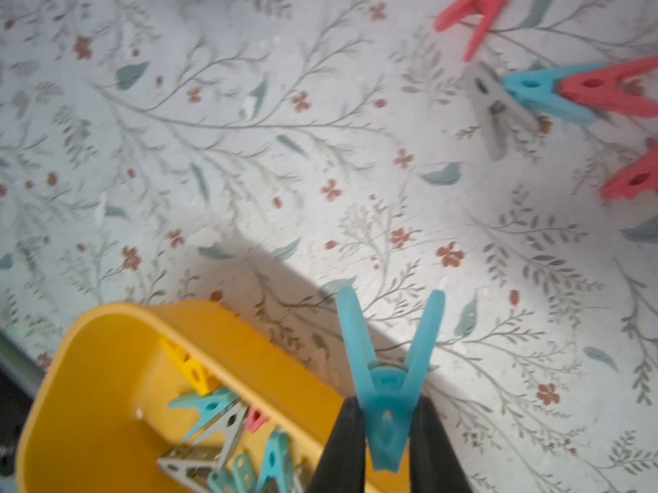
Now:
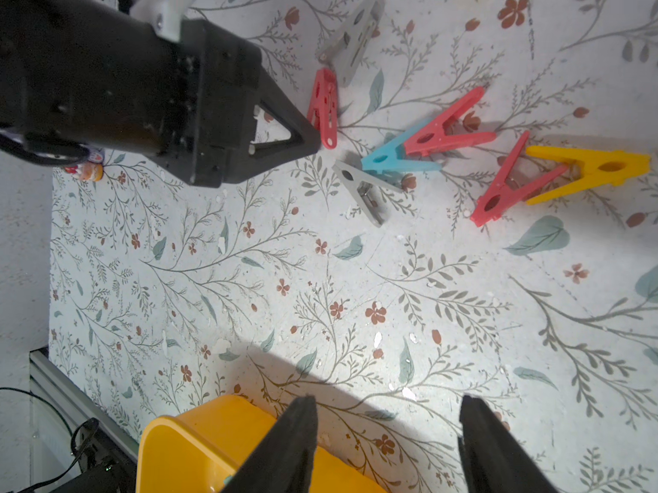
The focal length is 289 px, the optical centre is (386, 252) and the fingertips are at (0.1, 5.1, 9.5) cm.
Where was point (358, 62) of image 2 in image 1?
out of view
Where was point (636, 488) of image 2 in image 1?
[655, 468]
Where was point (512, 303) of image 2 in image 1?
[606, 284]
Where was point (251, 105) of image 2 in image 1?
out of view
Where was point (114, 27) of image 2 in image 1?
out of view
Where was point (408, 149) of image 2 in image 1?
[568, 87]
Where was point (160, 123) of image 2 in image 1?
out of view
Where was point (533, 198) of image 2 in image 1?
out of view
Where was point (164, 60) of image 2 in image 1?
out of view
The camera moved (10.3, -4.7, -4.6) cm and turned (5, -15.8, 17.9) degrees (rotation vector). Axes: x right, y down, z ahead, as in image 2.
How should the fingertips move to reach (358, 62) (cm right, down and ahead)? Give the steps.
In image 1: out of view, so can't triangulate
Depth by eye ≈ 21.4 cm
Right of the camera ≈ -2.1 cm
Down from the camera ≈ -13.2 cm
Offset = (right, down, depth) - fingertips = (-2.1, -13.2, 21.4) - (0.1, 5.1, 9.5) = (-2.2, -18.3, 11.9) cm
Between the fingers? no
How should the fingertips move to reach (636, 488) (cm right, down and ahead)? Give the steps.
In image 1: (655, 468)
Lens distortion: small
Without the rotation = (655, 468) rotated by (-5, 15.8, -17.9) degrees = (1008, 463)
Shift in x = 1008 - 636 = 372 px
Pixels from centre = 1008 - 386 = 622 px
Depth = (focal length · move right - pixels from centre · move ahead) / shift = (289 · 10.3 - 622 · (-4.6)) / 372 = (2976.7 - (-2861.2)) / 372 = 5837.9 / 372 = 15.7 cm
Right of the camera ≈ 13.6 cm
Down from the camera ≈ 12.0 cm
Offset = (right, down, depth) - fingertips = (13.6, 12.0, 15.7) - (0.1, 5.1, 9.5) = (13.5, 6.9, 6.2) cm
Between the fingers? no
